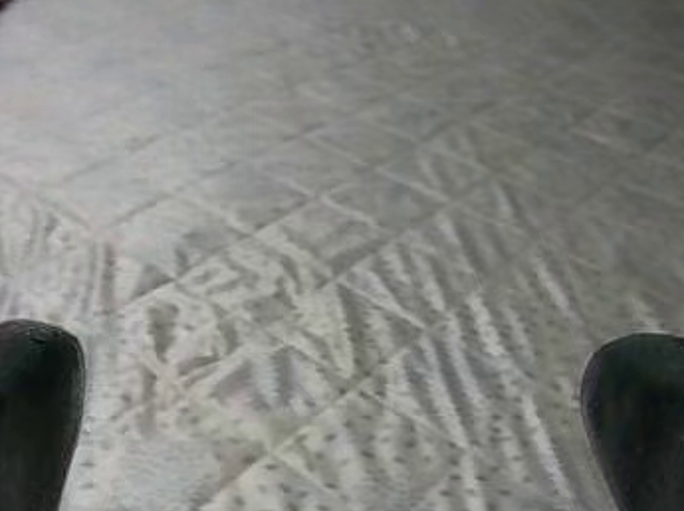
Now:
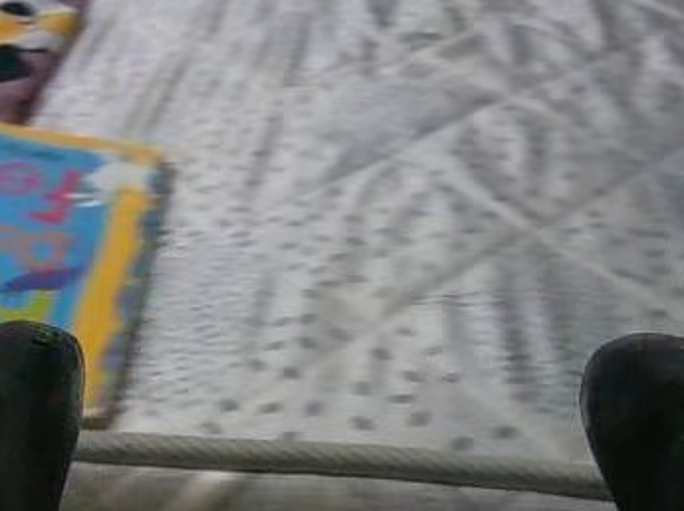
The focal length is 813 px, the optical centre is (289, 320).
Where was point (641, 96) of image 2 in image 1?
[382, 441]
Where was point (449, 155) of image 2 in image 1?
out of view
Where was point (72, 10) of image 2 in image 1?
out of view
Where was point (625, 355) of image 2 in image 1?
on the gripper
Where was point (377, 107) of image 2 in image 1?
[155, 473]
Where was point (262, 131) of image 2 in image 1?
out of view
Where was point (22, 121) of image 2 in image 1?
out of view
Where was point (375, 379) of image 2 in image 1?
out of view
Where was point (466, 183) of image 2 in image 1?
out of view
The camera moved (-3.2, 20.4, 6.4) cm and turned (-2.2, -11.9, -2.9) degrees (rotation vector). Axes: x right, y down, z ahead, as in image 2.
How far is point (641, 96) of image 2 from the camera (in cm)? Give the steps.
Match in image 1: (382, 441)
Lens distortion: small
Without the rotation = (382, 441) rotated by (2.2, 11.9, 2.9) degrees = (553, 423)
Shift in y = 423 - 96 = 327 px
Pixels from centre = 423 - 320 = 103 px
Depth = (focal length · move down - pixels from centre · move ahead) / shift = (813 · 20.4 - 103 · 6.4) / 327 = (16585.2 - 659.2) / 327 = 15926 / 327 = 48.7 cm
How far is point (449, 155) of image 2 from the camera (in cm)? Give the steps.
Match in image 1: out of view, so can't triangulate
Depth by eye ≈ 43.7 cm
